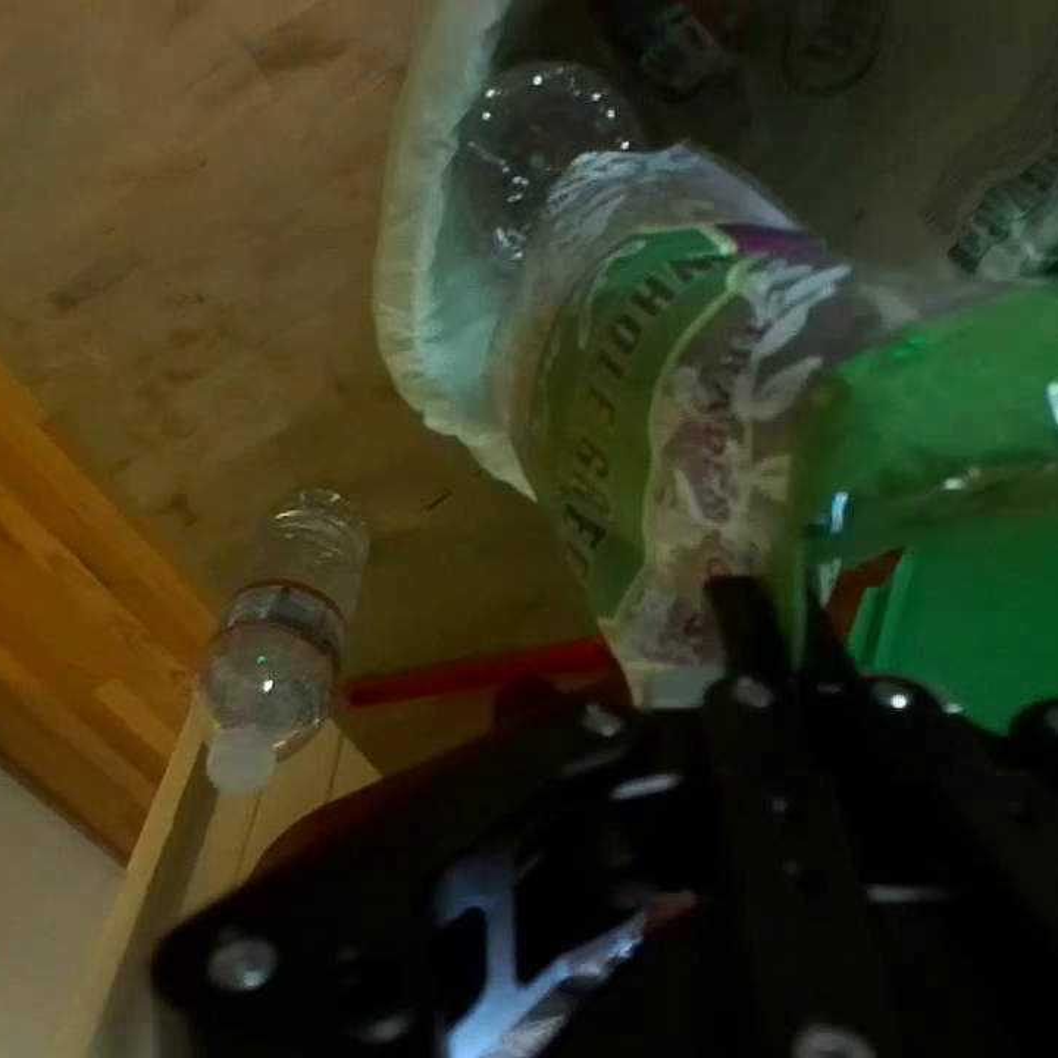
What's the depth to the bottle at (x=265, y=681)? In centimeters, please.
The camera is 48.4 centimeters from the bottle at (x=265, y=681).
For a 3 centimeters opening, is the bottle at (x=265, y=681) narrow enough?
no
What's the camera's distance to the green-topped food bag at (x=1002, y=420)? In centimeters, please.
Around 14.5 centimeters.
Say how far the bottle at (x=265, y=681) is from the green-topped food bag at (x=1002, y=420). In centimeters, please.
Around 39.8 centimeters.
